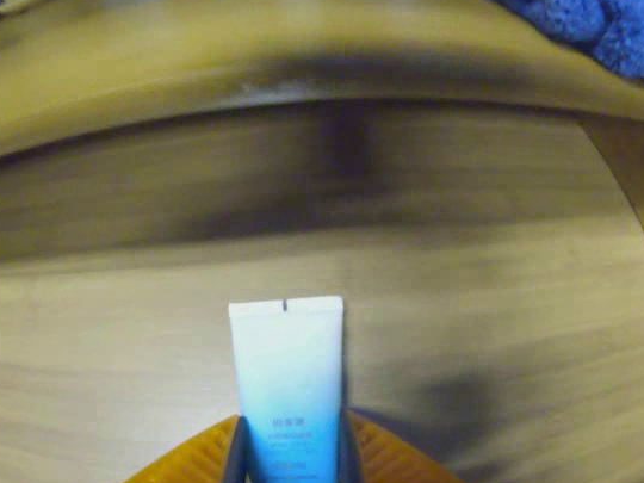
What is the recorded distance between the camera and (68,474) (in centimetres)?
12.4

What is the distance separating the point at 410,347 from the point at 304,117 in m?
0.179

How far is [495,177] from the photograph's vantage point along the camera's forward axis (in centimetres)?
22.4

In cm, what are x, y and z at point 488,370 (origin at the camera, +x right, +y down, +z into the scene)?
(7.9, 6.6, 16.1)

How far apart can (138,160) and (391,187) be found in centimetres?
16.0

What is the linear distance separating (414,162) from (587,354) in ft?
0.528

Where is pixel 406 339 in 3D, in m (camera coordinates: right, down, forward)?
(0.039, 0.050, 0.169)

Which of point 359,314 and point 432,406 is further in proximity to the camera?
point 359,314

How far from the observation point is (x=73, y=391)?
5.90 inches

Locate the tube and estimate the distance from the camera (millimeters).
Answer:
[286, 415], 122 millimeters

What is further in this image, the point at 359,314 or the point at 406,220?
the point at 406,220

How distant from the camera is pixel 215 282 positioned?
185mm

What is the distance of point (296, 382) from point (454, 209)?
0.460ft

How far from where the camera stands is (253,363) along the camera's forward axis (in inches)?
5.11

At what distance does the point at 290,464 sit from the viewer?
112 millimetres

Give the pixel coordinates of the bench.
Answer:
(192, 57)

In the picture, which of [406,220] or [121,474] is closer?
[121,474]

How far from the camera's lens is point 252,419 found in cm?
12.2

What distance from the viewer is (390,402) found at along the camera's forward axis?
0.153 meters

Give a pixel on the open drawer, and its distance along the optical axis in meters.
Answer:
(538, 355), 0.165 meters
